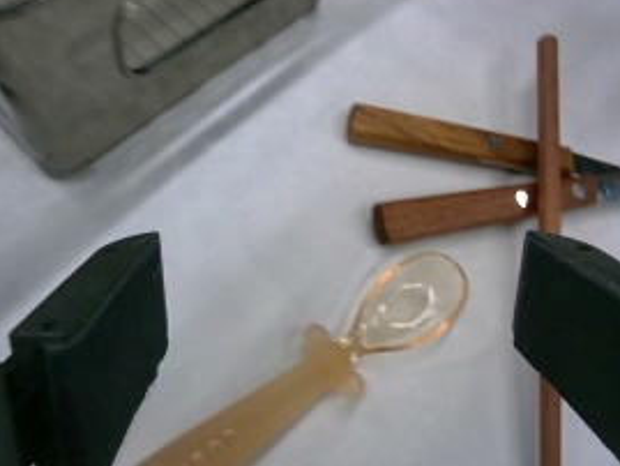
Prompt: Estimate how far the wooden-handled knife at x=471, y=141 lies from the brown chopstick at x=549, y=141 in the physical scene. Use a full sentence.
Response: The distance of the brown chopstick at x=549, y=141 from the wooden-handled knife at x=471, y=141 is about 31mm.

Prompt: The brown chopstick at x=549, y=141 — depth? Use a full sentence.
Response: The distance between the lens and the brown chopstick at x=549, y=141 is 207mm.

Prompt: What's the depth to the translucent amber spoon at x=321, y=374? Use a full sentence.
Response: The translucent amber spoon at x=321, y=374 appears at a camera distance of 161mm.

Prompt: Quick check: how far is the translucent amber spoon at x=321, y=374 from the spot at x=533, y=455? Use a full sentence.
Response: The estimated distance from the spot at x=533, y=455 to the translucent amber spoon at x=321, y=374 is 79mm.

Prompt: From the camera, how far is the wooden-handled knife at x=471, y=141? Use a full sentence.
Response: The wooden-handled knife at x=471, y=141 is at a depth of 210mm.

